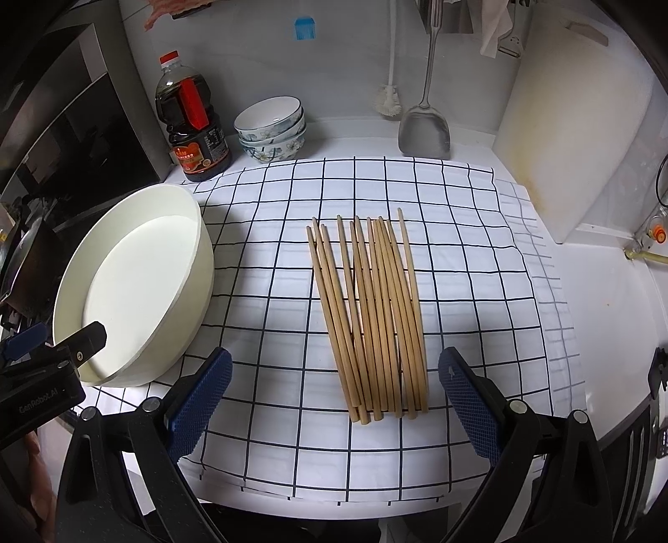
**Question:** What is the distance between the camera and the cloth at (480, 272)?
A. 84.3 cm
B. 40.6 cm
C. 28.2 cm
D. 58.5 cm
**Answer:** C. 28.2 cm

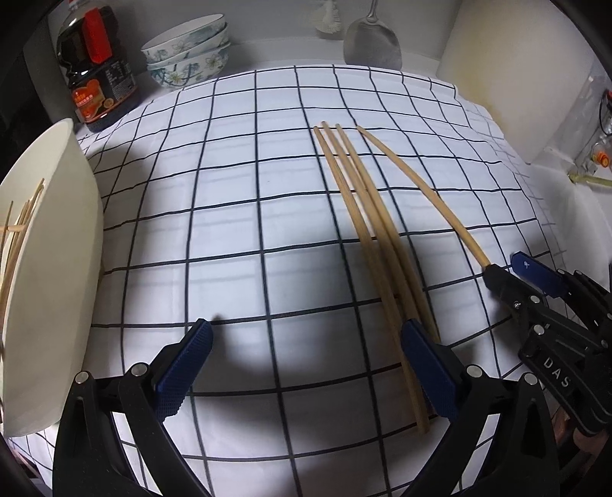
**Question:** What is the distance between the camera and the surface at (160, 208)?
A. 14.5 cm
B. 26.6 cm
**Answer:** A. 14.5 cm

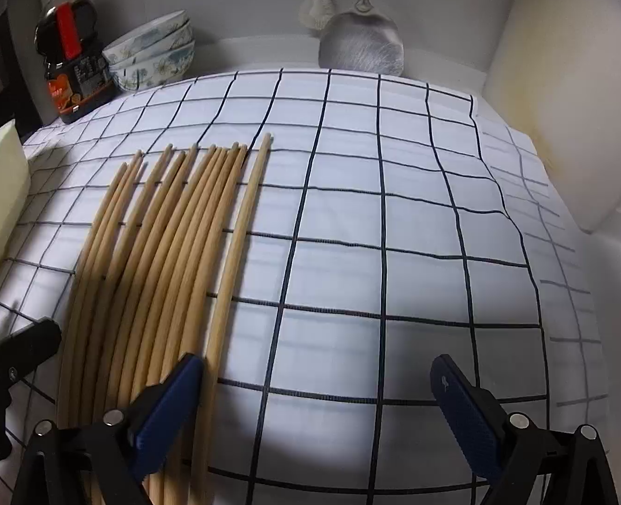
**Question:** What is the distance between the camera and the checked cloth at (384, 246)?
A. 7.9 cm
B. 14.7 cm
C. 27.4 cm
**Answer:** B. 14.7 cm

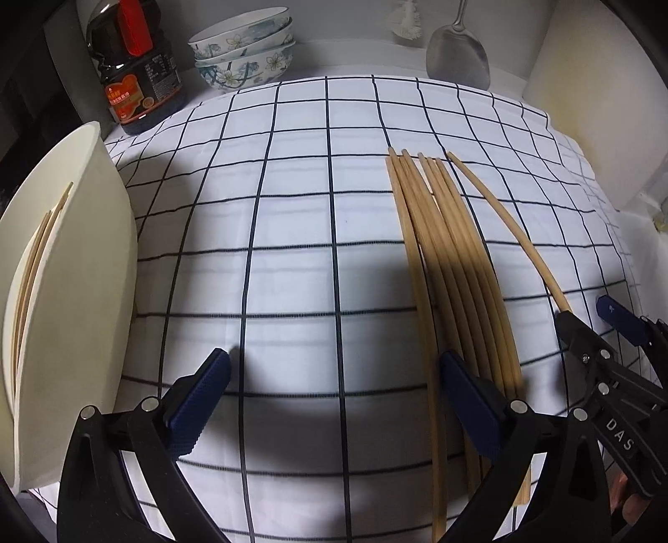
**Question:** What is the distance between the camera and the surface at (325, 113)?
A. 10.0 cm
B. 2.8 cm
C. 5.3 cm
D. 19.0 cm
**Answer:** D. 19.0 cm

